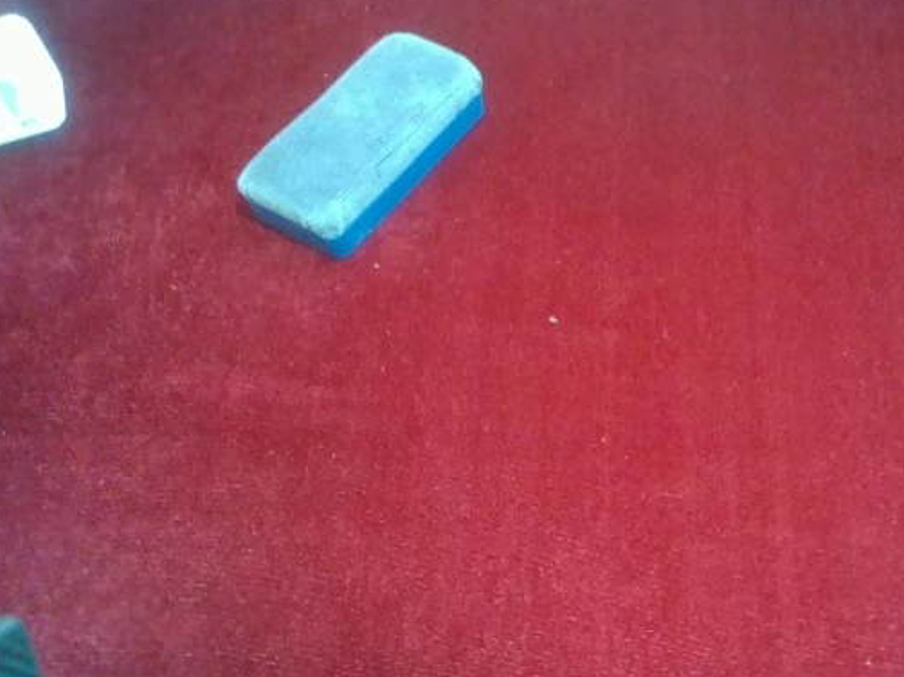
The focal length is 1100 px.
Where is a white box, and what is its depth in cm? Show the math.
Location: (18, 76)
Edge pixels: (29, 20), (29, 137)
Span in pixels = 137 - 20 = 117 px
True span ≈ 5.3 cm
Distance from the camera = focal length * true span / span in pixels = 1100 * 5.3 / 117 = 49.8 cm
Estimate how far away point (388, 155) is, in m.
0.48
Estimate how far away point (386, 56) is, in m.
0.51
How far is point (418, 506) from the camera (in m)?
0.41
